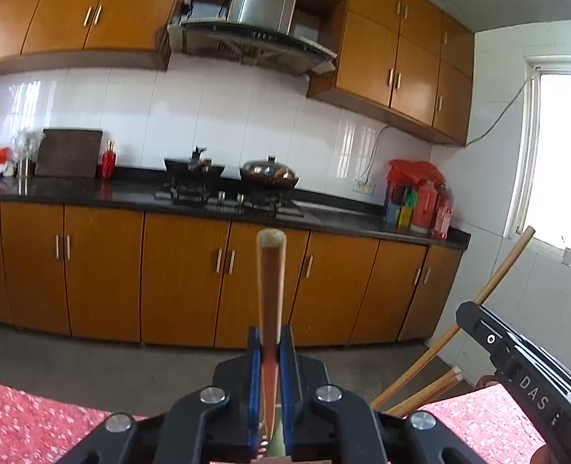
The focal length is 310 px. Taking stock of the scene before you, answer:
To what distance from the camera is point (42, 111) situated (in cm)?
135.4

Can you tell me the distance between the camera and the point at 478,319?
0.167 metres

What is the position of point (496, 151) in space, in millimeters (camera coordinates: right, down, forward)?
(1410, -570, 1642)

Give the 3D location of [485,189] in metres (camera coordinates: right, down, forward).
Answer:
(1.353, -0.317, 1.732)

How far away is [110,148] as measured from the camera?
4.993 ft

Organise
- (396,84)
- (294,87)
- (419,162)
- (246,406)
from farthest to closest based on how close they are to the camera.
(419,162)
(294,87)
(396,84)
(246,406)

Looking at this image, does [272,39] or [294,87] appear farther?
[294,87]

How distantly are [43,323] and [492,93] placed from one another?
310.1 cm

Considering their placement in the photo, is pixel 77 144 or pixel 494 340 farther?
pixel 77 144

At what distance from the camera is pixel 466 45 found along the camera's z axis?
5.568 ft

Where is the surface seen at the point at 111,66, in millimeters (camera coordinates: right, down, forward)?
(-1004, -1015, 1407)

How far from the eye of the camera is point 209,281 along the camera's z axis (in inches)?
54.14

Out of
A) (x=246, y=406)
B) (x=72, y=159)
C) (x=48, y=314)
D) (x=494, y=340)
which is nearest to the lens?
(x=246, y=406)

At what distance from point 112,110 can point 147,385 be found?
5.046 ft

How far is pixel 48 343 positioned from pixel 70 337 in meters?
0.138

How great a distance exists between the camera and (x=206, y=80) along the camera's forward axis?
5.419 ft

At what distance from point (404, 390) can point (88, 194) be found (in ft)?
6.341

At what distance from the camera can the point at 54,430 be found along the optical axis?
0.260 meters

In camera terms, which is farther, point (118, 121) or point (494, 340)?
point (118, 121)

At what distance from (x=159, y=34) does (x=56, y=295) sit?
1364mm

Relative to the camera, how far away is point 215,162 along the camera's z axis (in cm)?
179.6

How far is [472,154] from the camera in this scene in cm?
184.3

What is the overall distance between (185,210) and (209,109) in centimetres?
79.5
